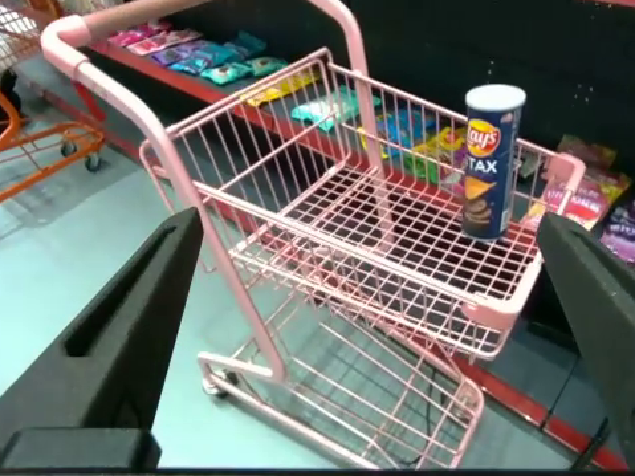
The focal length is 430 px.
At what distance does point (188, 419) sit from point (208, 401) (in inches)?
2.41

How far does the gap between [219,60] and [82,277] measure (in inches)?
33.19

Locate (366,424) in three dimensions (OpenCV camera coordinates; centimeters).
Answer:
(12.0, 44.4, 99.6)

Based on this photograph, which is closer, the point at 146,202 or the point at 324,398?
the point at 324,398

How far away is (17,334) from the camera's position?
1327 mm

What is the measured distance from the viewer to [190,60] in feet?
4.54

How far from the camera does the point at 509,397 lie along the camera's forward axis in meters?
0.97

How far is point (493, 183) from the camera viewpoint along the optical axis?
548 millimetres

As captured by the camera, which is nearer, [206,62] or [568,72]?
[568,72]

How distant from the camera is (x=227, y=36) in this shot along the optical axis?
151.0 cm

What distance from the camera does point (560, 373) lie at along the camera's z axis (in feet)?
3.20

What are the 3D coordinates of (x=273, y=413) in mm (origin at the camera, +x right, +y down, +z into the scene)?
(-94, 397, 966)

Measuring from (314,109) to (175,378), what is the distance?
0.79 m

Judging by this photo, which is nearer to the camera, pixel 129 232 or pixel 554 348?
pixel 554 348

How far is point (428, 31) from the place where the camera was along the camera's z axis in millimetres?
1002

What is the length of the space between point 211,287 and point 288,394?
43.6cm

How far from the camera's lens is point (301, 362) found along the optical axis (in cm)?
113.9

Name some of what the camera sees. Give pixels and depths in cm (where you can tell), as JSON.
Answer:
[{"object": "blue can", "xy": [489, 161], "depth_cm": 52.8}, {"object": "cart", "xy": [354, 224]}]
